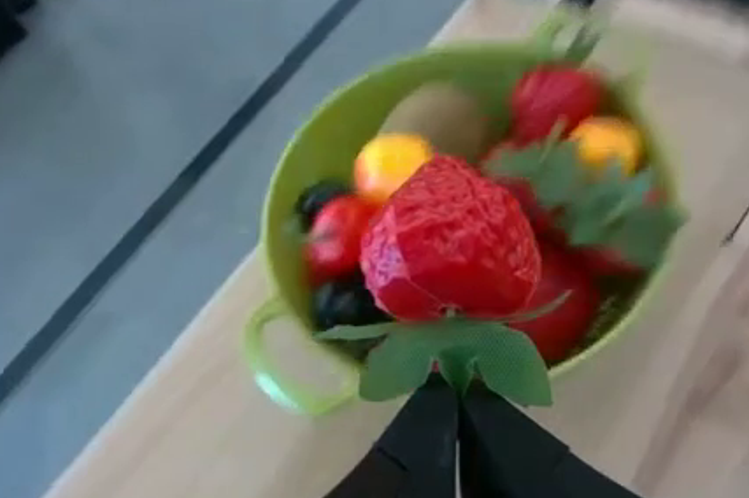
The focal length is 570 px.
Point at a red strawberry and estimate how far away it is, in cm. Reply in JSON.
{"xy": [449, 244], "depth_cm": 9.1}
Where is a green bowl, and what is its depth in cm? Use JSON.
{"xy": [485, 67], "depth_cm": 23.4}
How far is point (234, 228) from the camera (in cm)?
162.1
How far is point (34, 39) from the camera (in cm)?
219.4
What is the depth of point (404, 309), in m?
0.098
